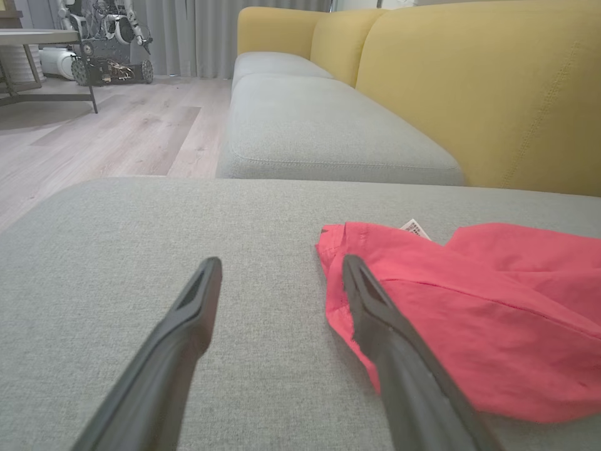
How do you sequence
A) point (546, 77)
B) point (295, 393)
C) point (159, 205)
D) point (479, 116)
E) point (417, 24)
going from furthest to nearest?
point (417, 24), point (479, 116), point (546, 77), point (159, 205), point (295, 393)

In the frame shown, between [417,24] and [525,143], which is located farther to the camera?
[417,24]

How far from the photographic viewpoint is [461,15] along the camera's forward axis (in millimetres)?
877

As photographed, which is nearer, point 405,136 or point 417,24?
point 405,136

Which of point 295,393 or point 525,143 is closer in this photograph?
point 295,393

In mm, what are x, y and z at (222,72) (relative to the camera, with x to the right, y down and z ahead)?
(-886, -1742, 3472)

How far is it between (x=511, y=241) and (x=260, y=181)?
321 millimetres

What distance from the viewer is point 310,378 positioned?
199 mm

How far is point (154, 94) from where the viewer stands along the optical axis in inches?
98.97

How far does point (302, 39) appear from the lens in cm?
260.1

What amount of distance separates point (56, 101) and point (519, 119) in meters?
2.725

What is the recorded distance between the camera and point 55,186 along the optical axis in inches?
43.25

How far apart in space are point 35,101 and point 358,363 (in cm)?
277.6

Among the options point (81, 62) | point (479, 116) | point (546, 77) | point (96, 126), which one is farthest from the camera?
point (81, 62)

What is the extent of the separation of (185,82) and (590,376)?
3.581 meters

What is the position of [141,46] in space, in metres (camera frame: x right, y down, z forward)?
(-1.498, -1.695, 2.801)

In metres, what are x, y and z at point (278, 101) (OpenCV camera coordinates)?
(-0.067, -0.381, 0.949)

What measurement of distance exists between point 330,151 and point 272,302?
489 millimetres

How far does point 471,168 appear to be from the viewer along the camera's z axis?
770 millimetres

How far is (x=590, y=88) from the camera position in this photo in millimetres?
587

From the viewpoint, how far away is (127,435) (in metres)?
0.050

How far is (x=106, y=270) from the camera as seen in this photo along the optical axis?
260 mm

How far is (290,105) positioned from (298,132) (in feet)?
0.784
